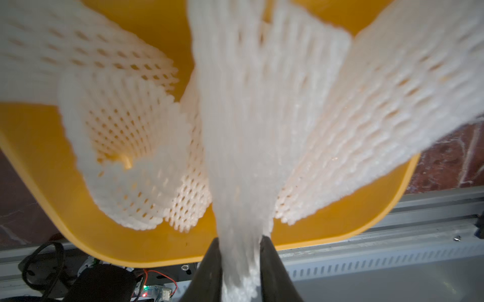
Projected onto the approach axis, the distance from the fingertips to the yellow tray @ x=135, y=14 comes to 4.1 cm.
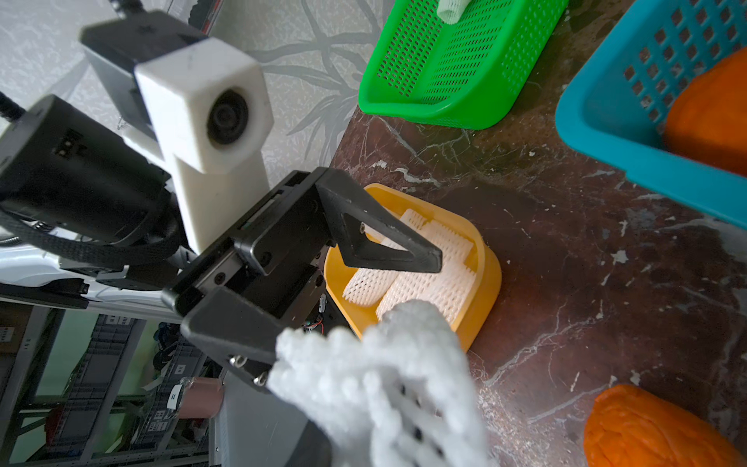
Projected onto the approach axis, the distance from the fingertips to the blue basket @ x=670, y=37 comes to 12.7 cm.
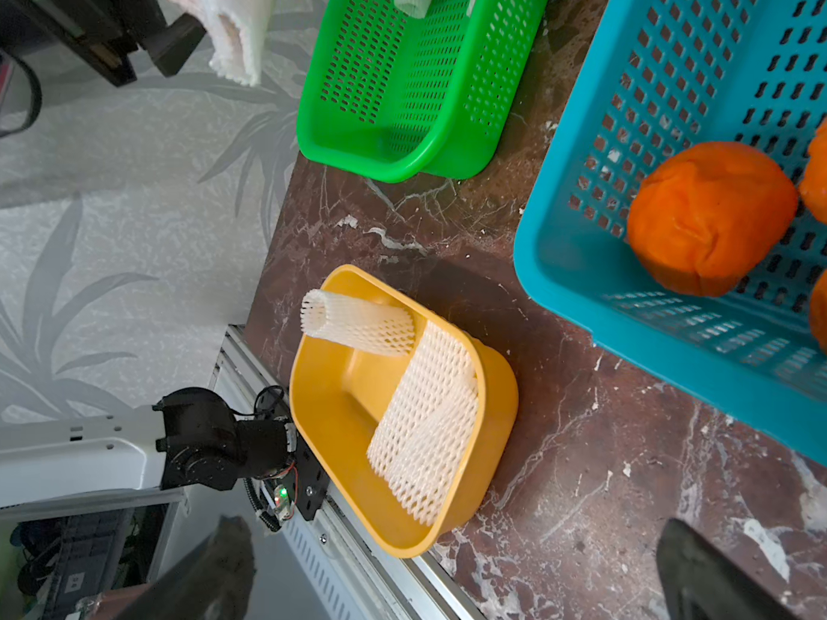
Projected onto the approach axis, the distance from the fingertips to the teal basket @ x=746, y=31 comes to 22.6 cm.
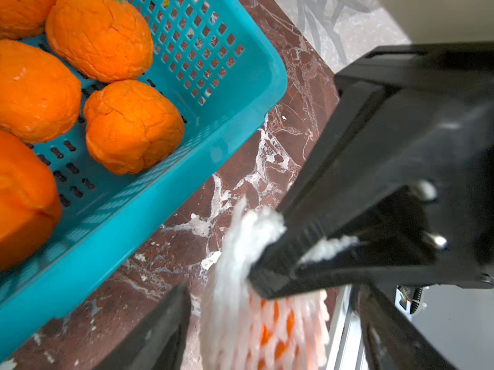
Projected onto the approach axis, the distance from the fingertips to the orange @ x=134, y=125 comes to 8.7 cm.
